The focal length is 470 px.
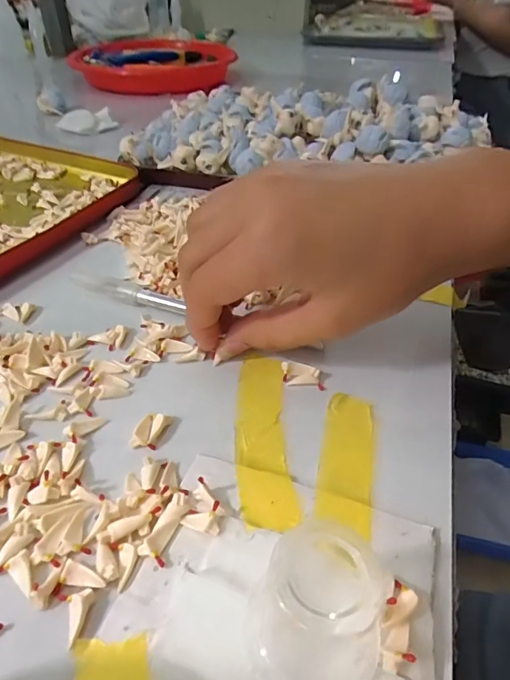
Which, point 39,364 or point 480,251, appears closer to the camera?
point 480,251

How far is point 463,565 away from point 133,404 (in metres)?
0.95

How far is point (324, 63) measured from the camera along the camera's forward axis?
2.900 ft

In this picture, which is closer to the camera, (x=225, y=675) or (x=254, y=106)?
(x=225, y=675)

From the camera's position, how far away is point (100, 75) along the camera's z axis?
0.58 metres

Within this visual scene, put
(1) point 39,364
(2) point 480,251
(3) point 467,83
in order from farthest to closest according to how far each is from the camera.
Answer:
(3) point 467,83
(1) point 39,364
(2) point 480,251

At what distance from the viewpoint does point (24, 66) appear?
77.8 centimetres

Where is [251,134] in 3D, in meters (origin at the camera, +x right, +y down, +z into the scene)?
(-0.003, -0.180, 0.415)

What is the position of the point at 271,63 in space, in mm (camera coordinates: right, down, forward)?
(31, -525, 906)

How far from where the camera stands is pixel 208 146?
0.37 metres

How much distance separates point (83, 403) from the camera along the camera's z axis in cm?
20.3

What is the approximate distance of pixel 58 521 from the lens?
161mm

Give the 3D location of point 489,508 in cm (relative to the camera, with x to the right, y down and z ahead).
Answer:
(47.6, 34.2, 96.6)

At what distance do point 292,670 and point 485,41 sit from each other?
1.35 metres

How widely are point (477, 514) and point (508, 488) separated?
0.11 meters

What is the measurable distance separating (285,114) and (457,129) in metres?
0.14

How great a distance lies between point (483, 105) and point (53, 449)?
1.36 m

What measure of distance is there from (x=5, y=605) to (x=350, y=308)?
0.15 m

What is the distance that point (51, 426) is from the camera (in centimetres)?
19.7

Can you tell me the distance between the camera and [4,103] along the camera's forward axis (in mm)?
797

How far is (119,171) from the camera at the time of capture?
38.1 cm

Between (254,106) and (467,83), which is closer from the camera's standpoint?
(254,106)

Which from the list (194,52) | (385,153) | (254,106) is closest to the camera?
(385,153)
